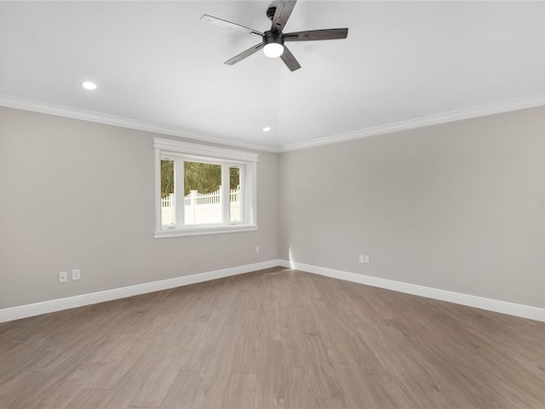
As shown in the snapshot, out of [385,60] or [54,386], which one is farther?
[385,60]

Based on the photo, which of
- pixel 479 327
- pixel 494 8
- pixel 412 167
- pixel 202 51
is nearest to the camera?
pixel 494 8

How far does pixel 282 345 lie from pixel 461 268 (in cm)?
259

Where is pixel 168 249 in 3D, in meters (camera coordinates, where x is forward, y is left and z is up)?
(4.51, 1.54, -0.66)

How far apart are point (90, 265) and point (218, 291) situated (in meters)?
1.66

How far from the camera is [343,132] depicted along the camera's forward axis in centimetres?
485

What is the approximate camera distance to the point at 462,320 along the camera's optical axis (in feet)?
10.9

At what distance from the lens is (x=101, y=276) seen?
152 inches

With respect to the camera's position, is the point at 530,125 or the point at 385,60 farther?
the point at 530,125

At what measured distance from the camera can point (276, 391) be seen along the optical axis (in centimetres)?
206

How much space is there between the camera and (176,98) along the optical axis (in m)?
3.34

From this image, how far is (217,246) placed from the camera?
5.10 metres

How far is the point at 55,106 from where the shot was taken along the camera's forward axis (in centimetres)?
347

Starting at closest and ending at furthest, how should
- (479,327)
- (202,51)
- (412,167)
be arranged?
(202,51), (479,327), (412,167)

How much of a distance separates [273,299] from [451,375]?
85.2 inches

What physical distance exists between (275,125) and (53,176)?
2.88 metres

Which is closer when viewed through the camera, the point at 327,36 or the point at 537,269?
the point at 327,36

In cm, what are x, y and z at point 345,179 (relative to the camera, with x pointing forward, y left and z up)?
(504, -120, 41)

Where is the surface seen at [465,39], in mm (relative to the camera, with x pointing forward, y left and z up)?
(2298, -1429, 1217)

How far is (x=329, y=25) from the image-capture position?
7.07ft

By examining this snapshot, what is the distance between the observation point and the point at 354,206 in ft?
16.2

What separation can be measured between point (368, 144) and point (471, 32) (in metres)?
2.56

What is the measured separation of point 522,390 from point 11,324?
4501 mm
